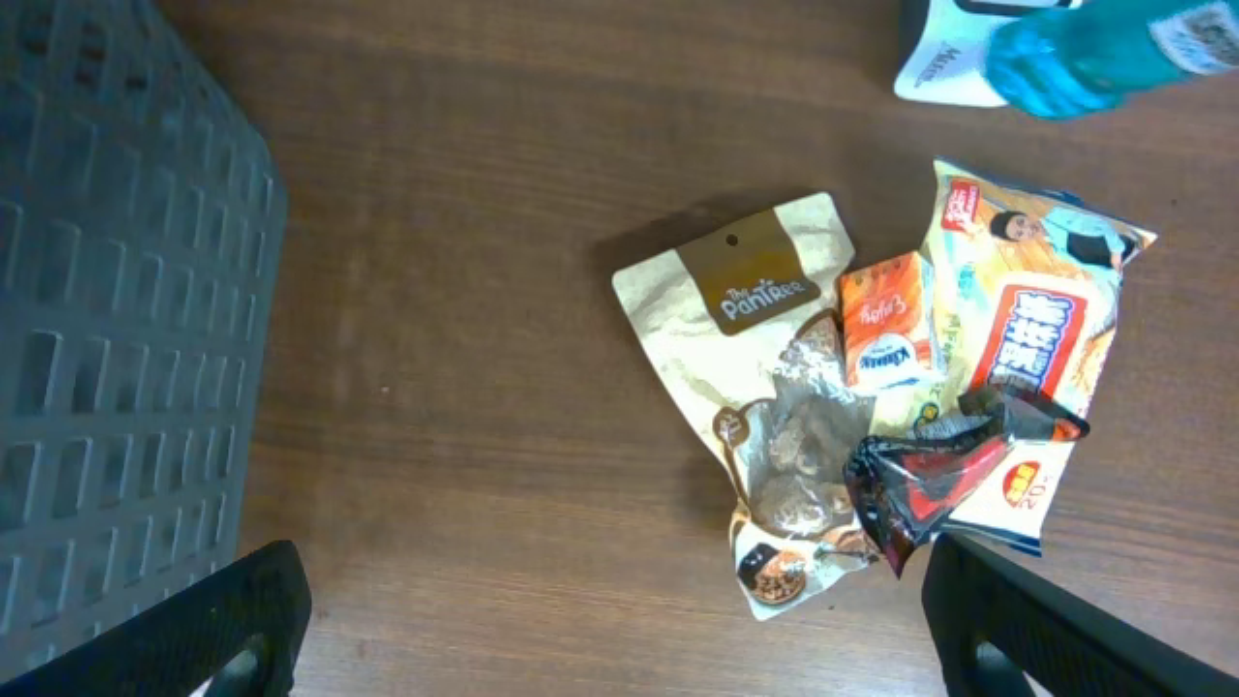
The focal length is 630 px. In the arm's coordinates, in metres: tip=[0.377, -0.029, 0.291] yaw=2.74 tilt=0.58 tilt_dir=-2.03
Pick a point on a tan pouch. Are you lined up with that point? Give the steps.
Tan pouch: pixel (746, 291)
Going straight down, the gripper lands at: (599, 463)
Gap right in the image ≈ 0.085 m
Gap up in the image ≈ 0.102 m
Image right, in the arm's axes = (cos(yaw), sin(yaw)) = (cos(2.74), sin(2.74)) = (-0.920, 0.391)
Image up, in the arm's axes = (-sin(yaw), cos(yaw)) = (-0.391, -0.920)
Move = gap right × image right + gap up × image up = 0.085 × (-0.920, 0.391) + 0.102 × (-0.391, -0.920) = (-0.118, -0.061) m
New position = tip + move = (0.377, -0.029) + (-0.118, -0.061) = (0.259, -0.090) m
Length of the move = √((-0.118)² + (-0.061)²) = 0.133 m
Lined up (within 0.02 m)? 0.133 ≥ 0.02, so no
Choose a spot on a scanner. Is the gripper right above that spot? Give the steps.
Scanner: pixel (945, 57)
Going straight down, the gripper lands at: (599, 463)
Gap right in the image ≈ 0.208 m
Gap up in the image ≈ 0.248 m
Image right, in the arm's axes = (cos(yaw), sin(yaw)) = (cos(2.74), sin(2.74)) = (-0.920, 0.391)
Image up, in the arm's axes = (-sin(yaw), cos(yaw)) = (-0.391, -0.920)
Move = gap right × image right + gap up × image up = 0.208 × (-0.920, 0.391) + 0.248 × (-0.391, -0.920) = (-0.288, -0.147) m
New position = tip + move = (0.377, -0.029) + (-0.288, -0.147) = (0.089, -0.176) m
Length of the move = √((-0.288)² + (-0.147)²) = 0.323 m
Lined up (within 0.02 m)? 0.323 ≥ 0.02, so no
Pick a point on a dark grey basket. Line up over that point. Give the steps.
Dark grey basket: pixel (117, 291)
Going straight down, the gripper lands at: (599, 463)
Gap right in the image ≈ -0.191 m
Gap up in the image ≈ 0.073 m
Image right, in the arm's axes = (cos(yaw), sin(yaw)) = (cos(2.74), sin(2.74)) = (-0.920, 0.391)
Image up, in the arm's axes = (-sin(yaw), cos(yaw)) = (-0.391, -0.920)
Move = gap right × image right + gap up × image up = -0.191 × (-0.920, 0.391) + 0.073 × (-0.391, -0.920) = (0.147, -0.142) m
New position = tip + move = (0.377, -0.029) + (0.147, -0.142) = (0.524, -0.171) m
Length of the move = √(0.147² + (-0.142)²) = 0.204 m
Already lined up (within 0.02 m)? 0.204 ≥ 0.02, so no
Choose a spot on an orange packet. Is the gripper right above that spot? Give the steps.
Orange packet: pixel (889, 324)
Going straight down, the gripper lands at: (599, 463)
Gap right in the image ≈ 0.162 m
Gap up in the image ≈ 0.081 m
Image right, in the arm's axes = (cos(yaw), sin(yaw)) = (cos(2.74), sin(2.74)) = (-0.920, 0.391)
Image up, in the arm's axes = (-sin(yaw), cos(yaw)) = (-0.391, -0.920)
Move = gap right × image right + gap up × image up = 0.162 × (-0.920, 0.391) + 0.081 × (-0.391, -0.920) = (-0.181, -0.011) m
New position = tip + move = (0.377, -0.029) + (-0.181, -0.011) = (0.196, -0.040) m
Length of the move = √((-0.181)² + (-0.011)²) = 0.181 m
Lined up (within 0.02 m)? 0.181 ≥ 0.02, so no
